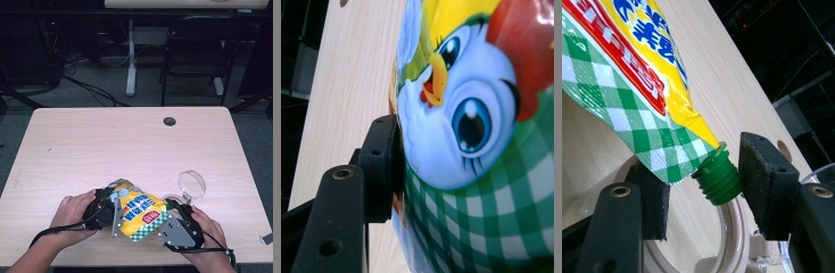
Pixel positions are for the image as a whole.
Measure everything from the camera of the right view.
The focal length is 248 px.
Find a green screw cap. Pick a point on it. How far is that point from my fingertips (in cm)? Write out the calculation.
Where the fingertips would meet: at (702, 150), depth ≈ 11.2 cm
Green screw cap: at (719, 178), depth ≈ 9.5 cm
Forward = object depth − fingertip depth = 9.5 − 11.2 = -1.7 cm
Right of the fingertips ≈ 0.5 cm
Down from the fingertips ≈ 0.9 cm
Total distance = √(forward² + right² + down²) = √((-1.7)² + 0.5² + 0.9²) = 2.0 cm
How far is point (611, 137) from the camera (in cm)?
22.2
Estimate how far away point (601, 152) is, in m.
0.21
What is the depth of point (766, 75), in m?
1.93
